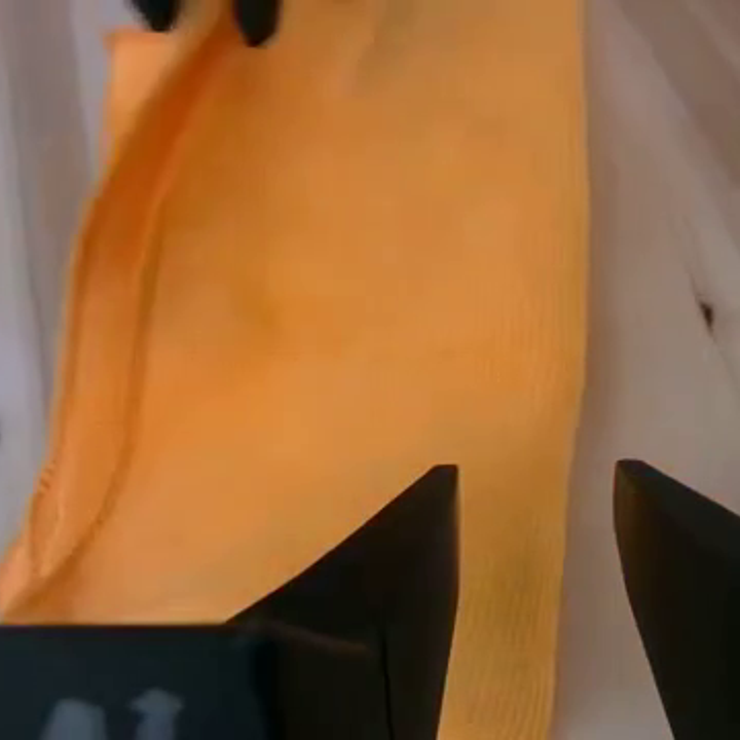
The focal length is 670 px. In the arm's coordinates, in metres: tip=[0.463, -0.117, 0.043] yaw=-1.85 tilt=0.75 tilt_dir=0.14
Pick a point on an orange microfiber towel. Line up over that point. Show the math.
Orange microfiber towel: pixel (325, 336)
Where the gripper would land: (589, 521)
Error right in the image ≈ -0.067 m
Error up in the image ≈ 0.053 m
Image right, in the arm's axes = (cos(yaw), sin(yaw)) = (cos(-1.85), sin(-1.85)) = (-0.276, -0.961)
Image up, in the arm's axes = (-sin(yaw), cos(yaw)) = (0.961, -0.276)
Move = error right · image right + error up · image up = -0.067 · (-0.276, -0.961) + 0.053 · (0.961, -0.276) = (0.069, 0.050) m
Goal = tip + move = (0.463, -0.117) + (0.069, 0.050) = (0.532, -0.067) m
Distance to move = √(0.069² + 0.050²) = 0.085 m
Lined up before moving (within 0.02 m)? 0.085 ≥ 0.02, so no
